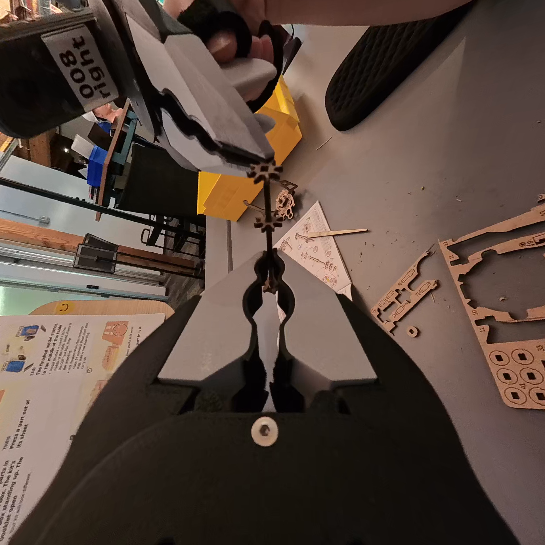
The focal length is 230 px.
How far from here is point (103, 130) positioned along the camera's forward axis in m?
2.300

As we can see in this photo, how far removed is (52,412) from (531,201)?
587 mm

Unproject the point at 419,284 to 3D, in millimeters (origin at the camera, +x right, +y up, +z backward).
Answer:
(144, -12, -223)

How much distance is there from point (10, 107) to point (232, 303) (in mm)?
177

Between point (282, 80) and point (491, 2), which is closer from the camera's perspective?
point (491, 2)

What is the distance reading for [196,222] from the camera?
2.545 m

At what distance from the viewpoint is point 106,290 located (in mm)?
3608

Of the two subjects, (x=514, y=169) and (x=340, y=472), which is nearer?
(x=340, y=472)

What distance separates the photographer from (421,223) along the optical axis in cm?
23.3

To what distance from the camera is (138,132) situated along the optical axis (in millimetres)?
3956

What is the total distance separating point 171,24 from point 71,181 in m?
6.397

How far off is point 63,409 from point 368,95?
0.609 metres

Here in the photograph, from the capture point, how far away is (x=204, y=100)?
0.324ft

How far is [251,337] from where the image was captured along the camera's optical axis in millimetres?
77

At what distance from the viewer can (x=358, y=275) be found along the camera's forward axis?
0.279 meters

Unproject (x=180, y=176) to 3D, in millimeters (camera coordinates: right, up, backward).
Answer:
(-437, 460, -1091)

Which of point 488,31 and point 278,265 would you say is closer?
point 278,265

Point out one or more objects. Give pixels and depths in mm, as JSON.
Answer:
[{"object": "grey table", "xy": [413, 147], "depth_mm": 258}, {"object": "punched wooden sheet", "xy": [489, 348], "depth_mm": 171}, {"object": "thin wooden axle", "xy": [266, 200], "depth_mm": 113}, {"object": "wooden stick", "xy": [336, 233], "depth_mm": 316}, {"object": "small toothed gear", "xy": [264, 225], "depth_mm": 118}]
